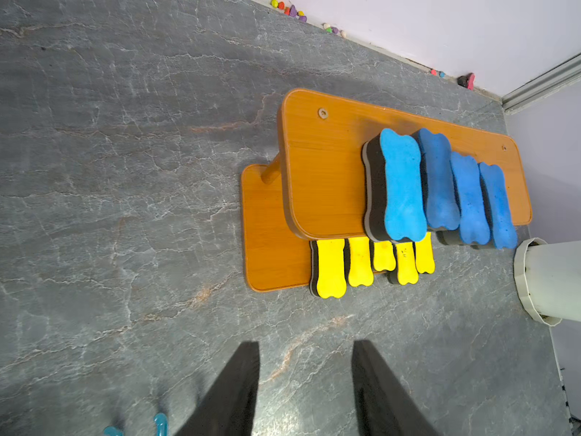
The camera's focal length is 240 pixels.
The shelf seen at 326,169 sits 0.161 metres from the camera.
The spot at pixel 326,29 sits 0.401 metres from the camera.
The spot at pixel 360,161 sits 0.174 metres from the camera.
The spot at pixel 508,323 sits 0.438 metres from the camera.
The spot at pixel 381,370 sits 0.074 metres from the camera.
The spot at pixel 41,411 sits 0.196 metres from the camera.
